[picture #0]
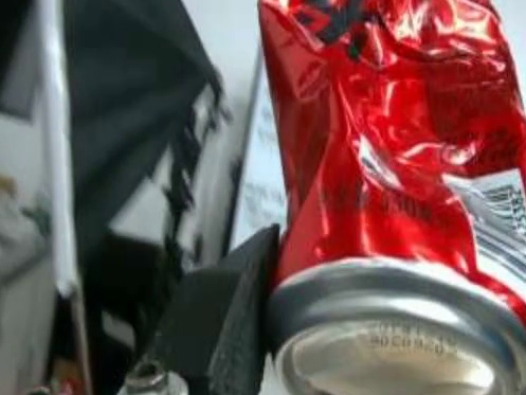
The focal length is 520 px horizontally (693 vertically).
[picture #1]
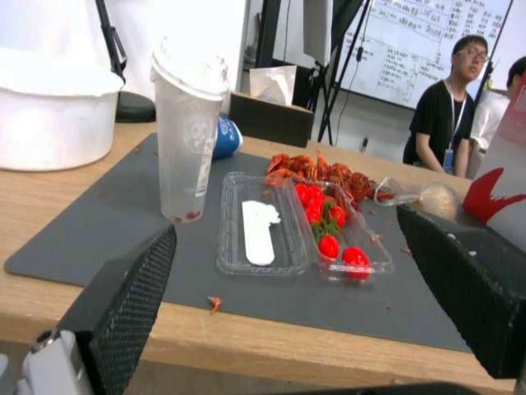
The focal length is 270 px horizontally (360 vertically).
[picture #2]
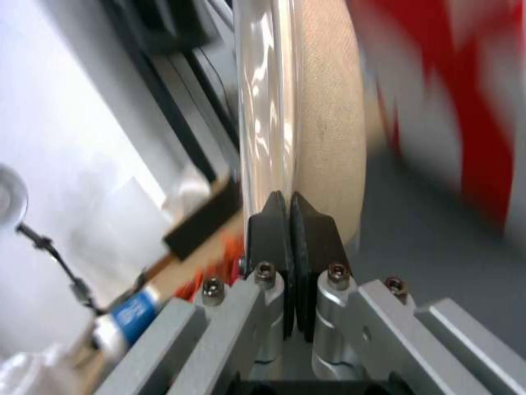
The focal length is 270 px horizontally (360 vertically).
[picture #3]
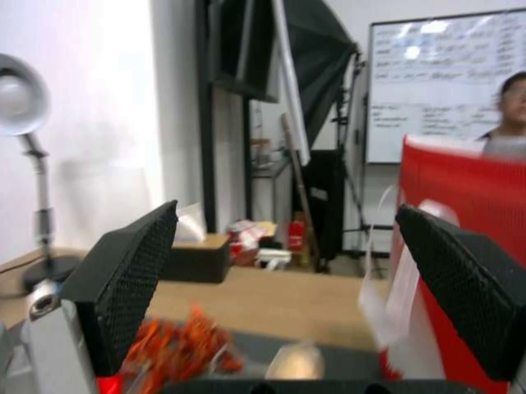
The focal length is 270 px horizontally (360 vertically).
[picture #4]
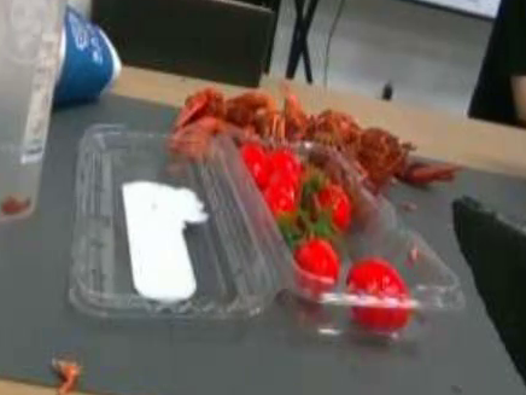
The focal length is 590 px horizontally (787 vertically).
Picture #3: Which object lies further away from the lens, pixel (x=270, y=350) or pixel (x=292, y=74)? pixel (x=292, y=74)
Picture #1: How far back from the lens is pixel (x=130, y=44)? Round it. 74 cm
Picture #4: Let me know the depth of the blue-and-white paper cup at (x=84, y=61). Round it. 50 cm
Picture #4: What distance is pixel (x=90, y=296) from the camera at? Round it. 27 cm
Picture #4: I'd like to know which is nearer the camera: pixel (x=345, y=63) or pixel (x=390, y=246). pixel (x=390, y=246)
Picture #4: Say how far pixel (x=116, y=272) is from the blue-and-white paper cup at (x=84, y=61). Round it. 23 cm
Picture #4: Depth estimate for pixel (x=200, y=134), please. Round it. 47 cm
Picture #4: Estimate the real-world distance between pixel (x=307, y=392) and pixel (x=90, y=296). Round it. 11 cm
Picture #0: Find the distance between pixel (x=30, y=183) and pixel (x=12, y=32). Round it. 131 cm
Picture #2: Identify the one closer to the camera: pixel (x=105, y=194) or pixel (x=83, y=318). pixel (x=105, y=194)
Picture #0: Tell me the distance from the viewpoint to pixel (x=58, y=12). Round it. 101 cm
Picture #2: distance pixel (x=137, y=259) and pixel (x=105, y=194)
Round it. 21 cm
